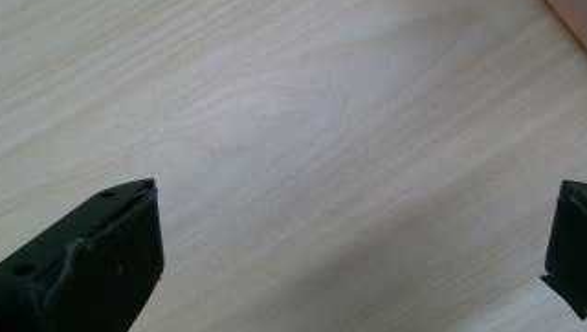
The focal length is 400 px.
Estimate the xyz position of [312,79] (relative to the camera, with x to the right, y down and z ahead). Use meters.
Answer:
(0.008, -0.034, 0.157)

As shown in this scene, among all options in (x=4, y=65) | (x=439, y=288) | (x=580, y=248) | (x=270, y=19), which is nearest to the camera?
(x=580, y=248)

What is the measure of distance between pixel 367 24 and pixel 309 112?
0.04 metres

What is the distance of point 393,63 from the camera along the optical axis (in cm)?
15.2

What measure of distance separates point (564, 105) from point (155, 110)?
15.7 centimetres

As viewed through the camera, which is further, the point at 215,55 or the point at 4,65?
the point at 4,65

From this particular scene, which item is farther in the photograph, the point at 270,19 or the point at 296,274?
the point at 270,19

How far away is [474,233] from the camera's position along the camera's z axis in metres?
0.13

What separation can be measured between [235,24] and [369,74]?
0.199 feet

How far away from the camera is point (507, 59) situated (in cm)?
14.3

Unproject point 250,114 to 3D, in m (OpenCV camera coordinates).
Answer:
(-0.017, -0.020, 0.160)

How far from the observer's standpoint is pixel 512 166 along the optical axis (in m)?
0.14

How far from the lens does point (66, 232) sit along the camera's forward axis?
2.70 inches

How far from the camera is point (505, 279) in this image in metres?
0.13

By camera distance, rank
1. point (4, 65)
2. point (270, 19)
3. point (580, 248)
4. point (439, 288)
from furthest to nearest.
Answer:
point (4, 65) > point (270, 19) > point (439, 288) > point (580, 248)

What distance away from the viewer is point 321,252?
0.470 ft

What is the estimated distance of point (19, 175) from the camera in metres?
0.18

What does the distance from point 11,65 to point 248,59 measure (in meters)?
0.11

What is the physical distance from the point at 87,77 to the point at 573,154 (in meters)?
0.20

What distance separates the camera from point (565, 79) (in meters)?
0.14

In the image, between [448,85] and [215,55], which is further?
[215,55]

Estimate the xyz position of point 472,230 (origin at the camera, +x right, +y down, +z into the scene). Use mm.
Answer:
(62, 22, 134)

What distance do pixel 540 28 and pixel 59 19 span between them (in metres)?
0.20
